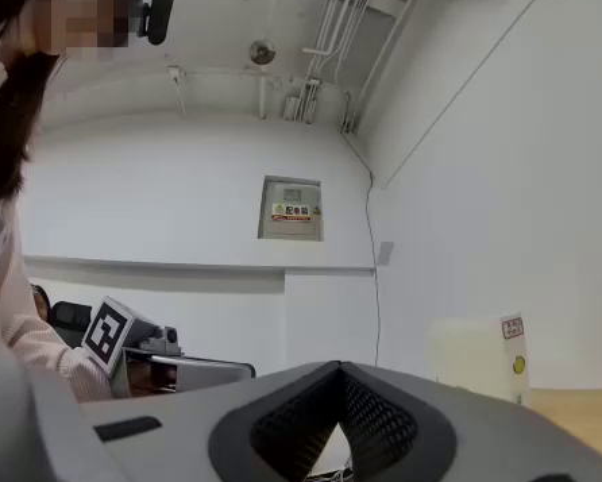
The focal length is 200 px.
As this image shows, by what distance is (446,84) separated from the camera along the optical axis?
83.2 centimetres

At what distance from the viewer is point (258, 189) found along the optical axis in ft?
4.97

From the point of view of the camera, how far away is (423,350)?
925 millimetres

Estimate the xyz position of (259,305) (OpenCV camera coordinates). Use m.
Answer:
(-0.271, 0.410, 1.283)

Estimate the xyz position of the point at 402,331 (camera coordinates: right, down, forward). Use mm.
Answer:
(640, 582, 1126)

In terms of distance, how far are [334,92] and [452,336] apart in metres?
2.06

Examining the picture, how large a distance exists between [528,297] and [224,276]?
5.167ft

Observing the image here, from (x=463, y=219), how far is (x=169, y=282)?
5.748 feet

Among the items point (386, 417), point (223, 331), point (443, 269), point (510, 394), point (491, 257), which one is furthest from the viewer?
point (223, 331)

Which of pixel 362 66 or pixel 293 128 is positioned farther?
pixel 293 128

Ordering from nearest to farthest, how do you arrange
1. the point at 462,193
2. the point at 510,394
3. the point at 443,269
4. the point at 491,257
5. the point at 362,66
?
the point at 510,394 < the point at 491,257 < the point at 462,193 < the point at 443,269 < the point at 362,66

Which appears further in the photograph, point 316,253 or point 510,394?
point 316,253

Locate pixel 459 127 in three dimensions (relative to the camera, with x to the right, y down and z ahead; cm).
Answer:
(76.6, -59.7, 77.4)

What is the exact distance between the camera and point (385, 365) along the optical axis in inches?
44.88

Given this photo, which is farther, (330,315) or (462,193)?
(330,315)

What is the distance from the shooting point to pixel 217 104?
181.2cm

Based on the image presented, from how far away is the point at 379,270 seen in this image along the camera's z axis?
4.413 ft

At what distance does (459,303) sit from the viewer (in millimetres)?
737

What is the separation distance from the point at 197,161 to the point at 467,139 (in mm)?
1827

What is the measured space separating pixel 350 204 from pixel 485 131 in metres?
1.03

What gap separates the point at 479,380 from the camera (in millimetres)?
220

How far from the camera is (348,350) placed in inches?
44.52

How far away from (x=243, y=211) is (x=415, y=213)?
3.708ft
